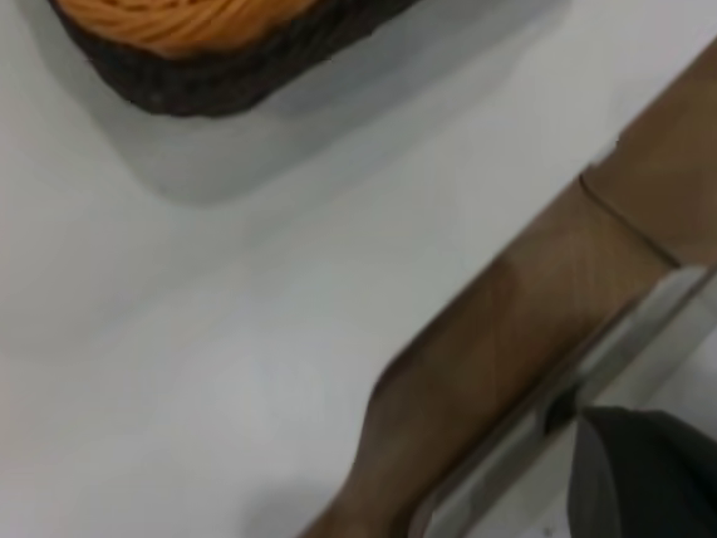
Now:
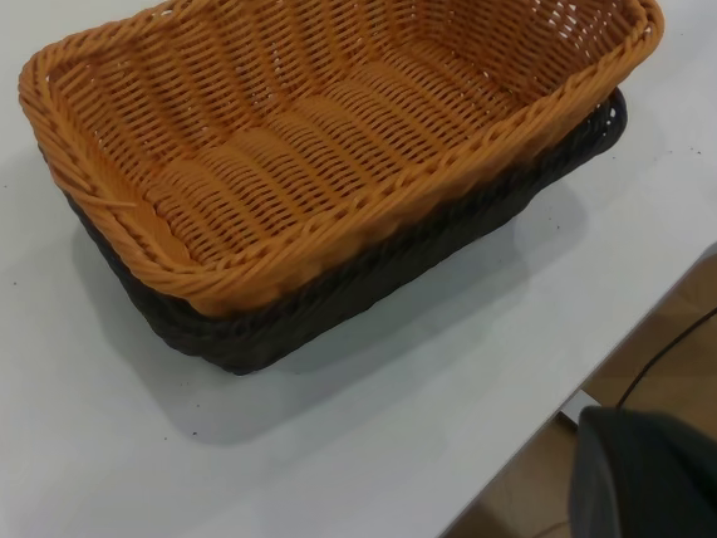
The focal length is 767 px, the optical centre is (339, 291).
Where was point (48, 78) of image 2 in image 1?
out of view
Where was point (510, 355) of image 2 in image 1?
[540, 96]
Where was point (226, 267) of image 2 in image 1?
[193, 0]
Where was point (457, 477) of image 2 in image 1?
[468, 243]
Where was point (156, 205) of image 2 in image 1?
out of view
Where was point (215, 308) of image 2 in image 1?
[182, 51]
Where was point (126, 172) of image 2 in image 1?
out of view
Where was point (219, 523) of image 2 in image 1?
[201, 293]
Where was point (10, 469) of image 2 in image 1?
out of view
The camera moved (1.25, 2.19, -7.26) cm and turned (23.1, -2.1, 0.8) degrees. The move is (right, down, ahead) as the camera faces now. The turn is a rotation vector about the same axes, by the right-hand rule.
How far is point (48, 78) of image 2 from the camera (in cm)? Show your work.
Match in image 1: out of view, so can't triangulate
Depth by eye: about 40.7 cm
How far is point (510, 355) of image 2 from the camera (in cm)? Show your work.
Match in image 1: (540, 96)
Lens distortion: small
With the camera's turn undone = (540, 96) rotated by (-23.1, 2.1, -0.8) degrees = (566, 407)
Shift in x = 566 - 510 = 56 px
Pixels from centre = 566 - 339 = 227 px
Depth = (focal length * move right - pixels from centre * move ahead) / shift = (767 * 1.25 - 227 * (-7.26)) / 56 = (958.75 - (-1648.02)) / 56 = 2606.77 / 56 = 46.5 cm
